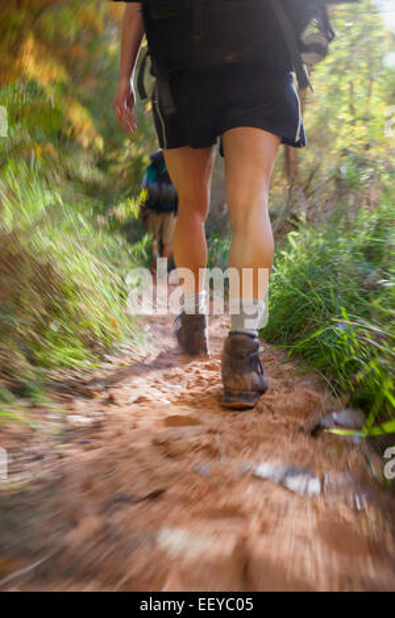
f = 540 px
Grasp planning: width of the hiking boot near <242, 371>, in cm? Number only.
8
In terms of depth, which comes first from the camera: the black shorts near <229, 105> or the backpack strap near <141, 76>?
black shorts
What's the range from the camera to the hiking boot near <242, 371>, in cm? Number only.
114
